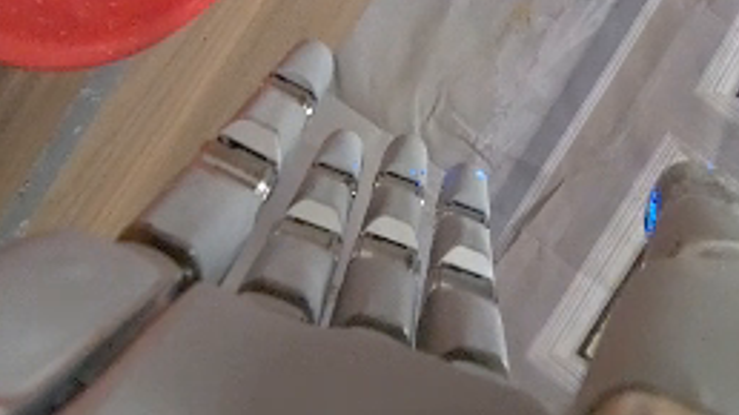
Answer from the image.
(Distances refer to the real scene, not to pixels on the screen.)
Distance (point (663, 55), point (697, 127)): 6.1 cm
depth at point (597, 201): 50.0 cm
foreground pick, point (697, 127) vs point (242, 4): Point (242, 4)
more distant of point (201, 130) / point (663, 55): Point (663, 55)
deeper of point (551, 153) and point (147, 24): Point (551, 153)
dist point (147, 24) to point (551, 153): 37.7 cm
